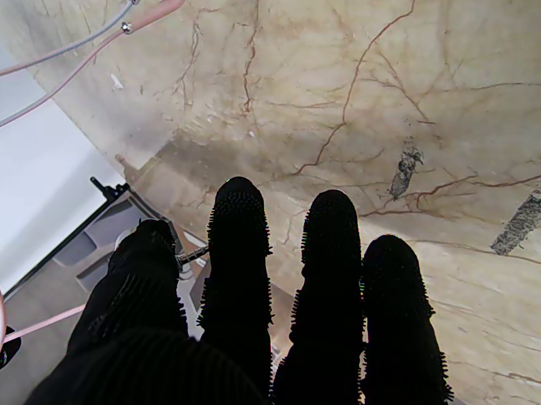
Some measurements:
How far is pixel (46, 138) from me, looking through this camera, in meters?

Around 1.335 meters.

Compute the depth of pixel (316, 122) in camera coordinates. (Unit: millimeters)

Estimated at 201 millimeters.

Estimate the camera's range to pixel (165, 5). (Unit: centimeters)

It's roughly 20.9 centimeters from the lens.

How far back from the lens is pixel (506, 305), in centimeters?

About 21.3 centimeters.

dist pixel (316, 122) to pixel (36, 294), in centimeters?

Estimated: 92.5 centimeters.

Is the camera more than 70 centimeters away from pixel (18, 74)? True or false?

True

